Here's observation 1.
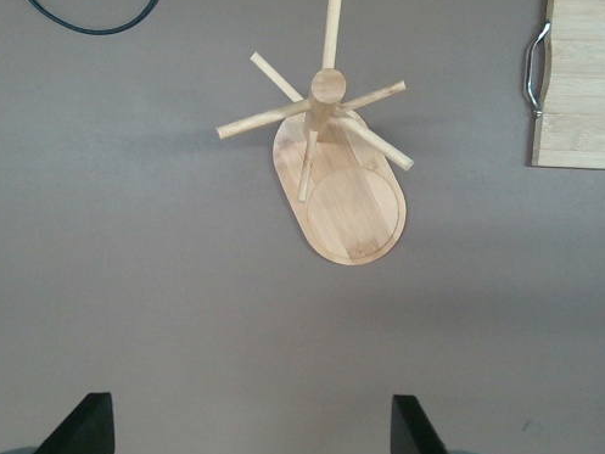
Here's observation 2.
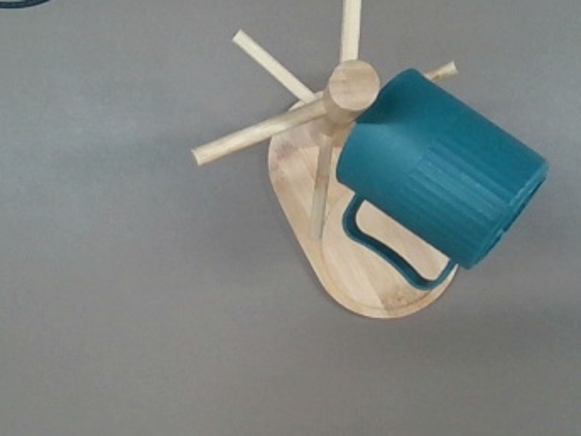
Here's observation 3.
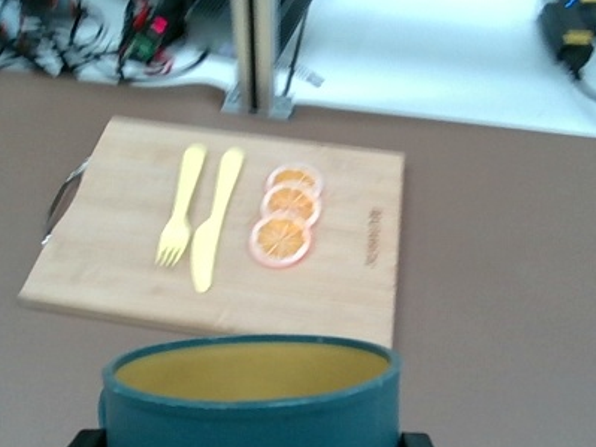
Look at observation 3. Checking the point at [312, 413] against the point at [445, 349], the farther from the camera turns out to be the point at [445, 349].
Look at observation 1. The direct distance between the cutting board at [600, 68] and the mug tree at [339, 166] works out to 34.4 cm.
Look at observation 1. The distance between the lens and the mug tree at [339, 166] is 61.2 cm.
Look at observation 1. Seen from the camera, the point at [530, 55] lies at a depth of 60.9 cm.
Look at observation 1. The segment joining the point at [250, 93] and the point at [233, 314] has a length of 29.3 cm.
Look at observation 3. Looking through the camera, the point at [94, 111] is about 68.4 cm away.
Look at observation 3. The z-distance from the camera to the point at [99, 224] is 55.4 cm.
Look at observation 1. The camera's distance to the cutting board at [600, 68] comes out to 60.4 cm.
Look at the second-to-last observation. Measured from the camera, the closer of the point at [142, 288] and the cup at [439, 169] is the cup at [439, 169].
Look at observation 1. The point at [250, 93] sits 61.1 cm from the camera.
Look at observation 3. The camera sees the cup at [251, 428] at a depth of 11.5 cm.
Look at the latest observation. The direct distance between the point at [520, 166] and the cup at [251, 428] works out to 59.1 cm.
